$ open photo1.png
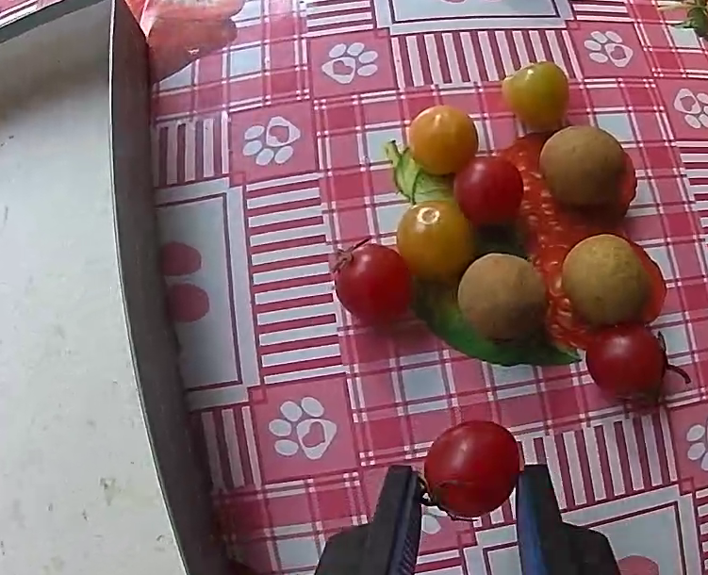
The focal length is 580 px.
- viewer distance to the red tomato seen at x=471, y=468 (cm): 10.9
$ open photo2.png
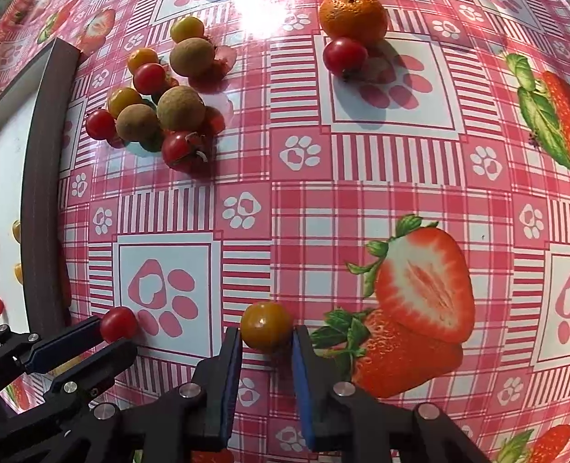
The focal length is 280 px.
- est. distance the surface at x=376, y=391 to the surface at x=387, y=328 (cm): 3.3
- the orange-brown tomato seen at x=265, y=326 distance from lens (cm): 10.5
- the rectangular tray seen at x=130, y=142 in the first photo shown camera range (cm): 16.6
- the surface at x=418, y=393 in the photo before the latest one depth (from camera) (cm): 16.6
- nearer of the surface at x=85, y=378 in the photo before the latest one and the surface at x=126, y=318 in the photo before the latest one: surface at x=126, y=318 in the photo before the latest one
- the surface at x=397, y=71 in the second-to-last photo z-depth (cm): 19.2
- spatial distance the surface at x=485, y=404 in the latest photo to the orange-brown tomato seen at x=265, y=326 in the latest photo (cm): 13.0
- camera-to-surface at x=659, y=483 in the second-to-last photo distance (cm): 15.4
